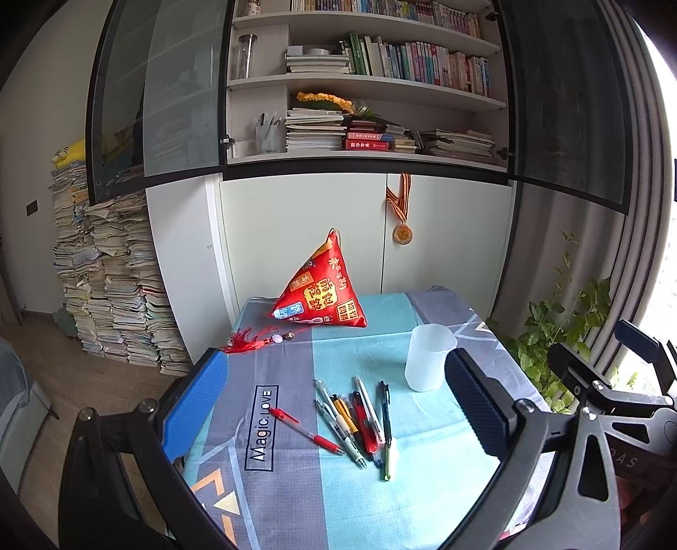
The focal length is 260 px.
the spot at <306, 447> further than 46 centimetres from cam No
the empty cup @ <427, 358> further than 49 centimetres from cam No
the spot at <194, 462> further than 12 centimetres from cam Yes
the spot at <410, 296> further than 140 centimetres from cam No
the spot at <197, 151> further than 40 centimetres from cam Yes
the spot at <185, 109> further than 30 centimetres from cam Yes
